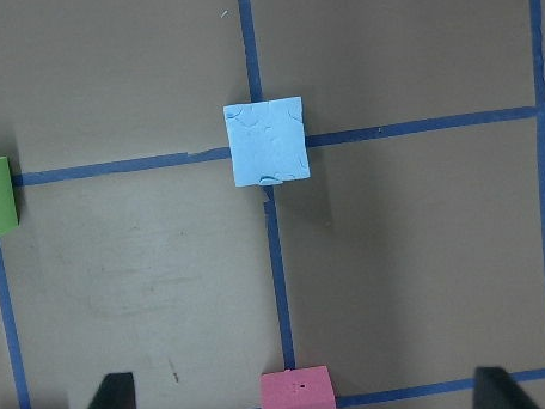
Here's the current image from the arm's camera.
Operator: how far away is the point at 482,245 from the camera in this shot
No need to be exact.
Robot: 49 centimeters
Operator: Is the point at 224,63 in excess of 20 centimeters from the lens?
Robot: yes
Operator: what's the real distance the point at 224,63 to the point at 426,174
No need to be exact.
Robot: 20 centimeters
